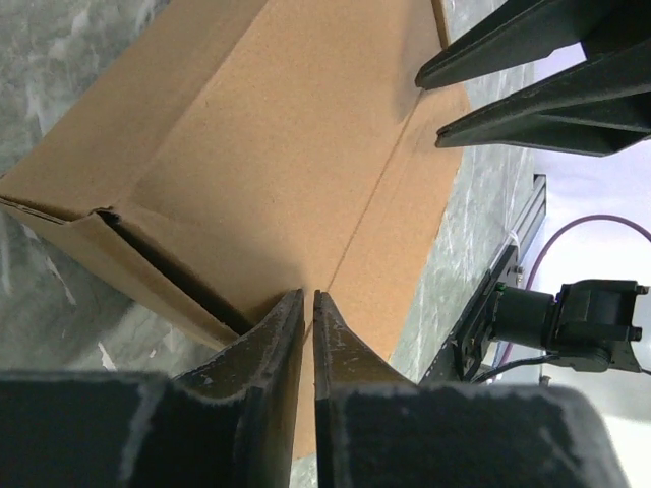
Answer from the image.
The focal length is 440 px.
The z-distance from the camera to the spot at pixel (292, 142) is 13.4 cm.
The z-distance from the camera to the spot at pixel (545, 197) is 70.2 cm.
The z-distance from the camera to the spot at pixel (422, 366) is 38.4 cm.
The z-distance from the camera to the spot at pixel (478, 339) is 46.7 cm.
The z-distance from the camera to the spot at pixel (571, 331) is 42.4 cm.
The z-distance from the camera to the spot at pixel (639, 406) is 95.6 cm.
